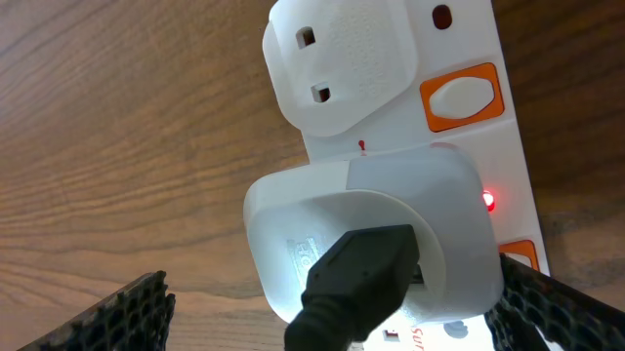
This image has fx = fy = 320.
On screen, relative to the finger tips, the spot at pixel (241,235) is higher.
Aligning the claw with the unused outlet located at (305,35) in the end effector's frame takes 0.1 centimeters left and 6.9 centimeters up.
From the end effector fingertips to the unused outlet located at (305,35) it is 8.0 centimeters.
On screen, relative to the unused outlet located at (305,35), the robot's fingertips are lower.
